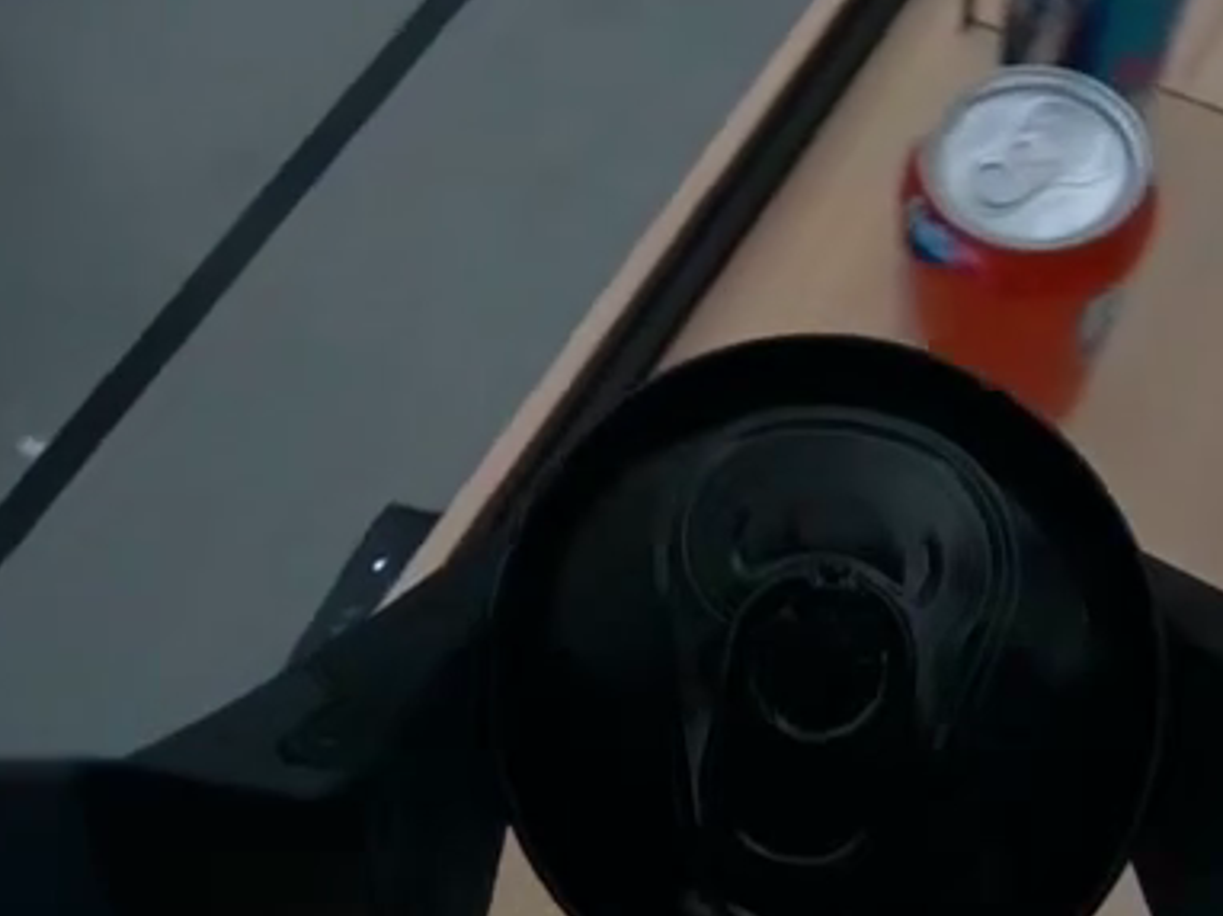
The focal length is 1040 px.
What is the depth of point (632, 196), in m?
1.534
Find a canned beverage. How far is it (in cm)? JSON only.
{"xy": [1026, 180], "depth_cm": 25.2}
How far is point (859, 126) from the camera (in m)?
0.459
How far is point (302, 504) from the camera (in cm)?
140.5
